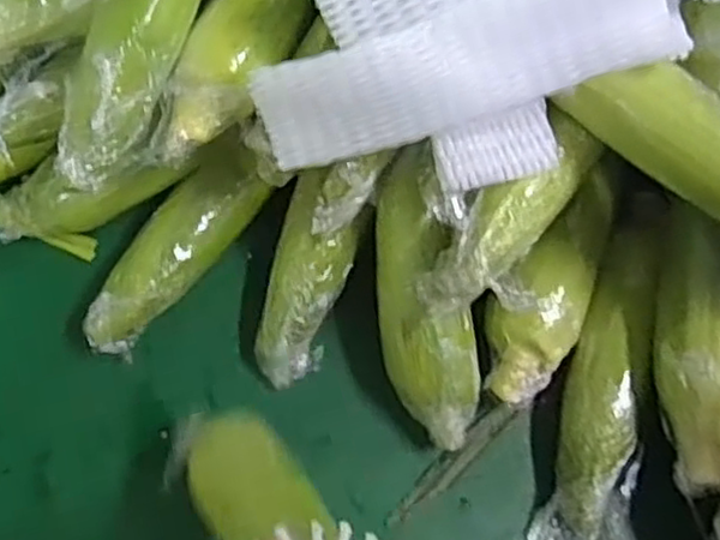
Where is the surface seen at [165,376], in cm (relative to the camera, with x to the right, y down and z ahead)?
(-13.1, 6.6, 53.3)

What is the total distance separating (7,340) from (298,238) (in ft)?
0.666

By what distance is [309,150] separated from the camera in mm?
436

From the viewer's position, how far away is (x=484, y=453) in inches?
21.66

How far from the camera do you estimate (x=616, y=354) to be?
0.535 metres

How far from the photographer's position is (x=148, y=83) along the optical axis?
1.388ft

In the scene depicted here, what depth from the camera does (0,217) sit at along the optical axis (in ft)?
1.685

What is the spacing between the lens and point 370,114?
1.354ft

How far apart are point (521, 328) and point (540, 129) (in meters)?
0.135

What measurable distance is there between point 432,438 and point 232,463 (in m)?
0.148

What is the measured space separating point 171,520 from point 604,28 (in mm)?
379

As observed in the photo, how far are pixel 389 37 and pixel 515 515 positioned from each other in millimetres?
315

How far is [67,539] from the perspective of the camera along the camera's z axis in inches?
19.54

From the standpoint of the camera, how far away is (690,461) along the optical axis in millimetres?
513

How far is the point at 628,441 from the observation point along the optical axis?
1.745ft

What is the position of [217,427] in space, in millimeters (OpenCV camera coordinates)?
(-82, 84, 460)

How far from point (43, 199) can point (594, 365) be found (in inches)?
14.49

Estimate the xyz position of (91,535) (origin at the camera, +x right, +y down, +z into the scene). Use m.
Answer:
(-0.163, 0.154, 0.499)
